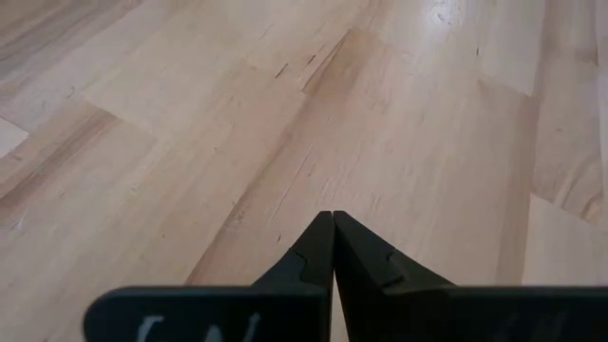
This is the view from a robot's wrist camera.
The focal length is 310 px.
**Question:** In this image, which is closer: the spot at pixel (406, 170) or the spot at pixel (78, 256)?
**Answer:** The spot at pixel (78, 256).

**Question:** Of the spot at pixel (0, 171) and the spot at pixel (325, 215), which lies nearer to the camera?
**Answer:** The spot at pixel (325, 215).

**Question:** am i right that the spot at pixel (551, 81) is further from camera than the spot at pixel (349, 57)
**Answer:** Yes.

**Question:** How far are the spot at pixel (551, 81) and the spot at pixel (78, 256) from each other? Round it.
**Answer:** 31 centimetres.

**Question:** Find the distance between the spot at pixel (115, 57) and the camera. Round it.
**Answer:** 16 centimetres.

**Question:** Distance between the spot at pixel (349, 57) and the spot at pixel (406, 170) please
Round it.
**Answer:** 8 centimetres.

